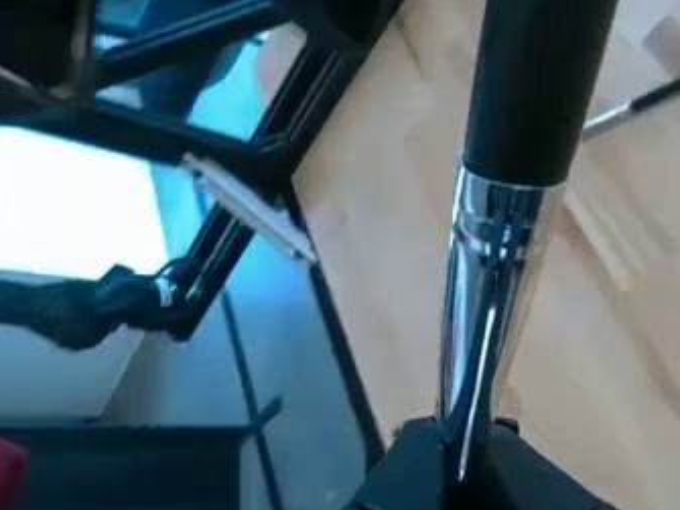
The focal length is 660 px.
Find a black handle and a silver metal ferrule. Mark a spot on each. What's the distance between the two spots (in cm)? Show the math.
Black handle: at (553, 3), depth ≈ 6.6 cm
Silver metal ferrule: at (502, 212), depth ≈ 7.7 cm
Offset in the image plane ≈ 1.9 cm
Depth offset = 7.7 − 6.6 = 1.1 cm
Straight-line distance = √(offset in the image plane² + depth offset²) = √(1.9² + 1.1²) = 2.2 cm
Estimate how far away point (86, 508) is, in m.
2.074
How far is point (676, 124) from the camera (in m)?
0.349
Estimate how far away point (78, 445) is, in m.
2.108
